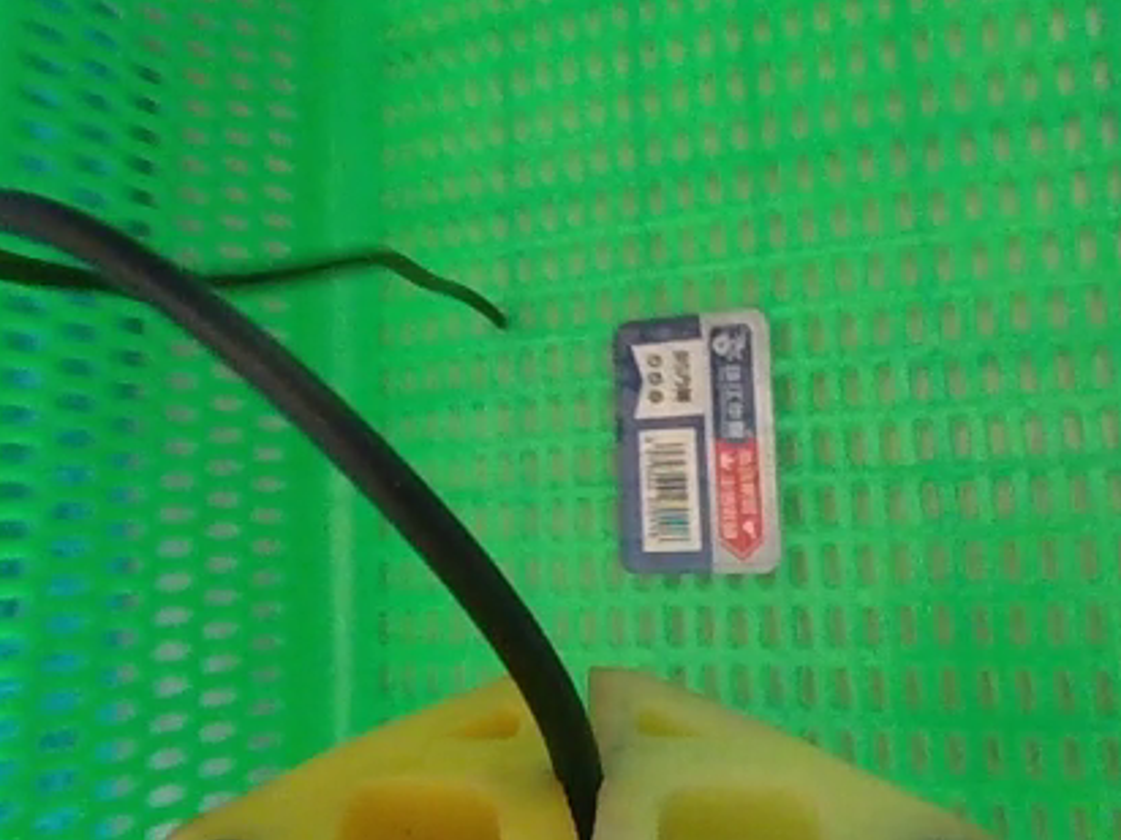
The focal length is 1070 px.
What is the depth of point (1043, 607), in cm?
19.6
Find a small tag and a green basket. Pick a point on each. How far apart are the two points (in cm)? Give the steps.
Small tag: at (697, 496), depth ≈ 22.5 cm
Green basket: at (969, 33), depth ≈ 21.9 cm
Difference across the image ≈ 11.1 cm
Depth difference = 22.5 - 21.9 = 0.6 cm
Total distance = √(difference across the image² + depth difference²) = √(11.1² + 0.6²) = 11.1 cm
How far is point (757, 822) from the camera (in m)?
0.073
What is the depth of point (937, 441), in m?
0.209
